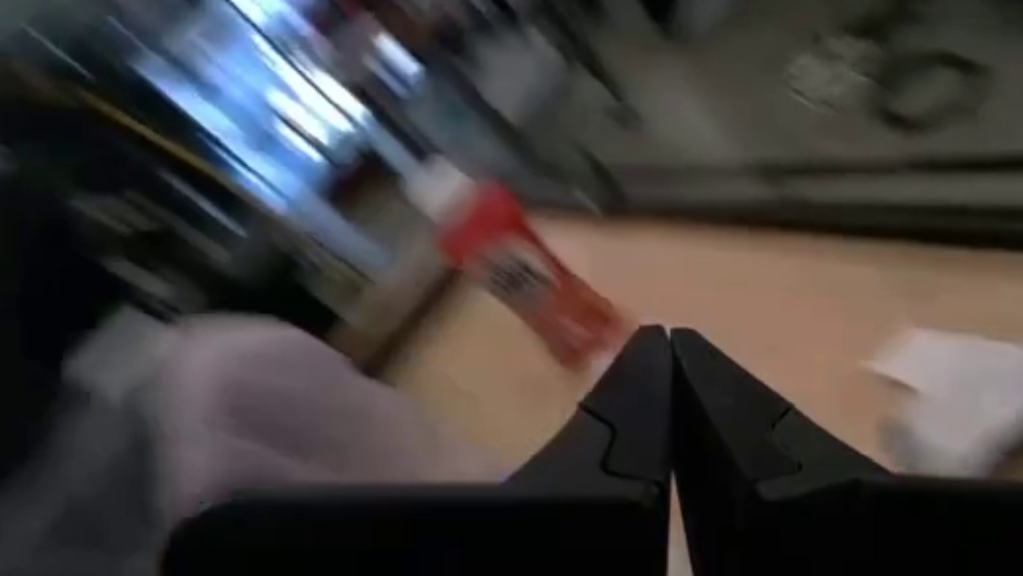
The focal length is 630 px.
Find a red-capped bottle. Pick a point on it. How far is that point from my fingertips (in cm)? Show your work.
Where the fingertips would meet: pixel (658, 354), depth ≈ 10.9 cm
Red-capped bottle: pixel (524, 273), depth ≈ 49.1 cm
Ahead = object depth − fingertip depth = 49.1 − 10.9 = 38.2 cm
Right of the fingertips ≈ -6.7 cm
Down from the fingertips ≈ 0.2 cm
Straight-line distance = √(ahead² + right² + down²) = √(38.2² + (-6.7)² + 0.2²) = 38.8 cm
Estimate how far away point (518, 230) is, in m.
0.486
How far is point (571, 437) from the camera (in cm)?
6.6
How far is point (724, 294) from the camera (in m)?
0.511
